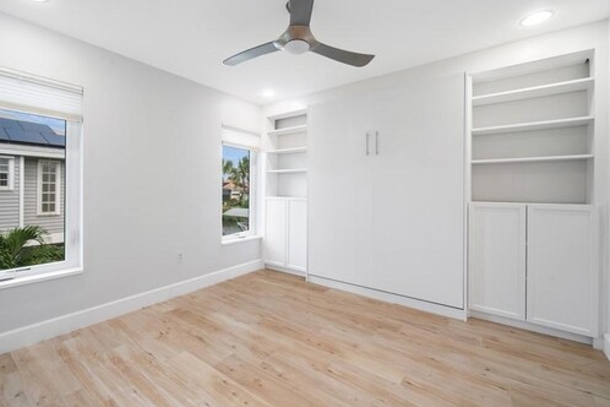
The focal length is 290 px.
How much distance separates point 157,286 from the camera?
297 centimetres

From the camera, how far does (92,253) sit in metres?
2.44

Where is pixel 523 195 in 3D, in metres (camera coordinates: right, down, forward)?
(1.99, -0.08, 2.92)

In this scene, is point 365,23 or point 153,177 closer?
point 365,23

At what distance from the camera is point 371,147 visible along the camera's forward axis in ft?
10.9

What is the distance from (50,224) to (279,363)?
222cm

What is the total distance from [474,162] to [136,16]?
316cm

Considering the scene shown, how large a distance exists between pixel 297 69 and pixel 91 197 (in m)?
2.41

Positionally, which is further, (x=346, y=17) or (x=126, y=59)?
(x=126, y=59)

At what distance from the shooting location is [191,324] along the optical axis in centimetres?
255

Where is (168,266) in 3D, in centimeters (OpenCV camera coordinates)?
(-153, 69, 308)

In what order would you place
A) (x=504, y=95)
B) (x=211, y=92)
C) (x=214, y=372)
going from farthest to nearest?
(x=211, y=92) > (x=504, y=95) > (x=214, y=372)

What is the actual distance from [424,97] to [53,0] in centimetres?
319

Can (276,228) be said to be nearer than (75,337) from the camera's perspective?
No

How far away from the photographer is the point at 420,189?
3068 mm

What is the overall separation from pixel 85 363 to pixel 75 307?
2.18 feet

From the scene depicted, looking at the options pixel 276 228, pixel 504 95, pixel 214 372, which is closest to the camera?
pixel 214 372

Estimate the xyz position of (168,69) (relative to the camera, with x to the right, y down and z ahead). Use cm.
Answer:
(-150, -146, 293)

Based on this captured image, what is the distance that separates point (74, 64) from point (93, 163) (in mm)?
864

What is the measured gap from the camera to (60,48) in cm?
216

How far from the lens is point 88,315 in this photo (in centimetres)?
241

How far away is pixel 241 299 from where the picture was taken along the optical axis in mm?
3174

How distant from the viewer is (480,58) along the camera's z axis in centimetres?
286
